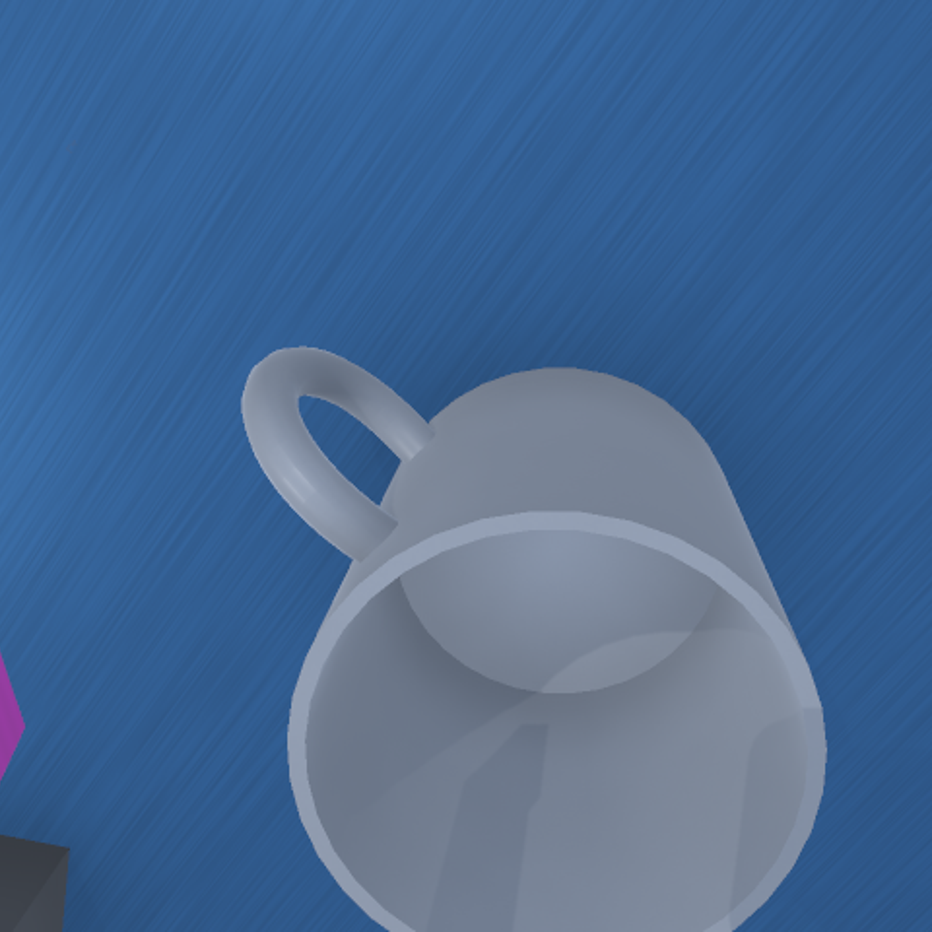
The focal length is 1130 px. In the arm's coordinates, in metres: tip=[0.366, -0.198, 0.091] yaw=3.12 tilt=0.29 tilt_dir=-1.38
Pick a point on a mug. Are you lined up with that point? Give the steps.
Mug: pixel (540, 663)
Going straight down, the gripper lands at: (540, 314)
Offset right in the picture ≈ 0.000 m
Offset up in the picture ≈ -0.089 m
Picture right, in the arm's axes = (cos(yaw), sin(yaw)) = (cos(3.12), sin(3.12)) = (-1.000, 0.022)
Picture up, in the arm's axes = (-sin(yaw), cos(yaw)) = (-0.022, -1.000)
Move = offset right * picture right + offset up * picture up = 0.000 * (-1.000, 0.022) + (-0.089) * (-0.022, -1.000) = (0.002, 0.089) m
New position = tip + move = (0.366, -0.198) + (0.002, 0.089) = (0.368, -0.109) m
Length of the move = sqrt(0.002^2 + 0.089^2) = 0.089 m
Lined up (within 0.02 m)? 0.089 >= 0.02, so no
